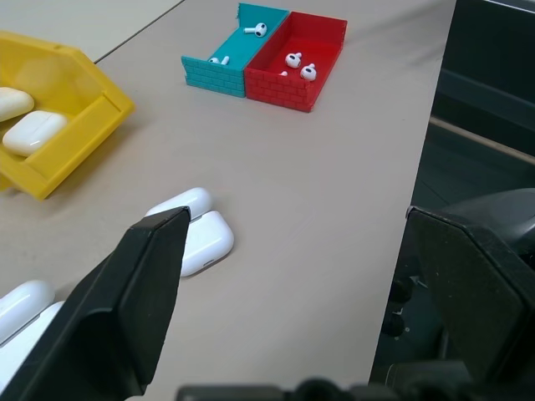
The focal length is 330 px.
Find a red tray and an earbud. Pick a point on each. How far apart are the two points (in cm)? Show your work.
Red tray: pixel (314, 37), depth ≈ 39.6 cm
Earbud: pixel (261, 28), depth ≈ 39.9 cm
Offset in the image plane ≈ 6.5 cm
Depth offset = 39.9 - 39.6 = 0.3 cm
Straight-line distance = sqrt(offset in the image plane^2 + depth offset^2) = sqrt(6.5^2 + 0.3^2) = 6.5 cm
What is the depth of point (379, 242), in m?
0.229
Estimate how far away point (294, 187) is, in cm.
25.9
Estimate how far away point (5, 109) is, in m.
0.295
